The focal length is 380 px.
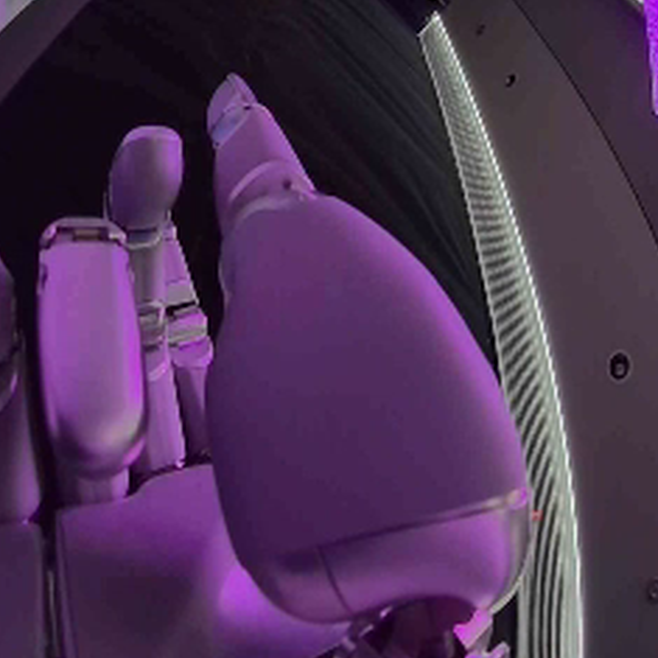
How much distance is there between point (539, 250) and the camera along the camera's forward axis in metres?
1.75

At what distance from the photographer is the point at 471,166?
2.17 meters

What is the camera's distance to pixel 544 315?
5.452 feet

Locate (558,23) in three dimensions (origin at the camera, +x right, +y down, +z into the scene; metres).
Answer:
(1.493, -1.369, 1.797)

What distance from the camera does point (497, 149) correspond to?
6.716 feet

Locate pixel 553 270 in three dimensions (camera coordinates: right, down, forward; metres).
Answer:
(1.081, -0.180, 1.671)

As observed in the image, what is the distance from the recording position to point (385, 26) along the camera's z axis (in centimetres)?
221.7

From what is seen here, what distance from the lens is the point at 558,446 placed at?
1.48m

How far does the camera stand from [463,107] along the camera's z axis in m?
2.31

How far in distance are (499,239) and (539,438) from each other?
2.760 feet

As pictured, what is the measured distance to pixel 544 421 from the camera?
1.54m

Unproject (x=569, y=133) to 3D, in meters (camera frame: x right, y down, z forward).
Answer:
(1.308, -0.742, 1.694)

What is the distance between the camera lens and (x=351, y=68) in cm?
157.8

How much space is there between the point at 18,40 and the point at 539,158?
2207 mm

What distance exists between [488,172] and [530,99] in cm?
43.9
